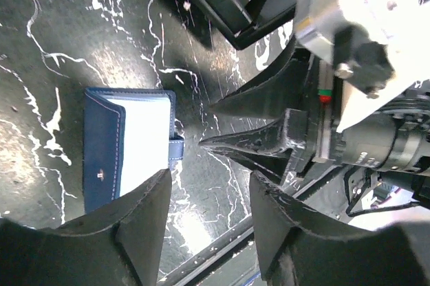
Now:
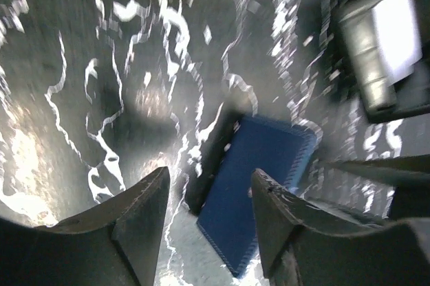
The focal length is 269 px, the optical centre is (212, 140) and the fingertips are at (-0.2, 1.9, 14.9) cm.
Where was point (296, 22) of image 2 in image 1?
out of view
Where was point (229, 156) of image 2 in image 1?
[88, 139]
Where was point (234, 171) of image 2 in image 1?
[96, 150]
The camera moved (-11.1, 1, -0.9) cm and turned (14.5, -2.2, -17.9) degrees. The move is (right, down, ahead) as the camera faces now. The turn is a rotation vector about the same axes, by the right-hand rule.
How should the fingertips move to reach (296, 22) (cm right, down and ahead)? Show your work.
Same point in image 1: out of view, so can't triangulate
Estimated depth ≈ 24.0 cm
Right of the camera = (x - centre x) * depth / focal length = (296 - 212) * 24.0 / 269 = 7.5 cm
Down from the camera = (y - centre y) * depth / focal length = (22 - 140) * 24.0 / 269 = -10.5 cm
From the fingertips = (right, down, depth) - fingertips = (7.5, -10.5, 24.0) - (-0.2, 1.9, 14.9) = (7.7, -12.4, 9.1) cm
Between the fingers? no
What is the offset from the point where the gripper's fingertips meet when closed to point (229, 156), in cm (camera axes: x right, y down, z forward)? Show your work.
Same point in image 1: (88, 139)
Lens distortion: small
Corrected for the turn = (88, 139) rotated by (-14.5, 2.2, 17.9) degrees = (94, 170)
Disparity in x = 94 - 229 = -135 px
Pixels from centre = 94 - 212 = -118 px
Depth = (focal length * move right - pixels from centre * move ahead) / disparity = (269 * (-11.1) - (-118) * (-0.9)) / (-135) = (-2985.9 - 106.2) / (-135) = -3092.1 / (-135) = 22.9 cm
Right of the camera = (x - centre x) * depth / focal length = (229 - 212) * 22.9 / 269 = 1.4 cm
Down from the camera = (y - centre y) * depth / focal length = (156 - 140) * 22.9 / 269 = 1.4 cm
From the fingertips = (right, down, depth) - fingertips = (1.4, 1.4, 22.9) - (-0.2, 1.9, 14.9) = (1.6, -0.5, 8.0) cm
Between the fingers? no
